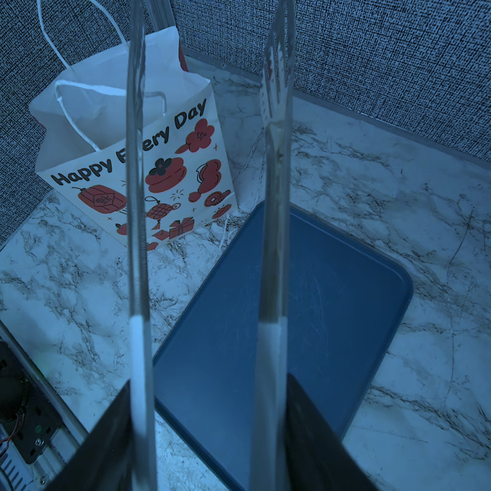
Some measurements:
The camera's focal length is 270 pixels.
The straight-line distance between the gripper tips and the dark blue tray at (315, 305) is 14.9 inches.
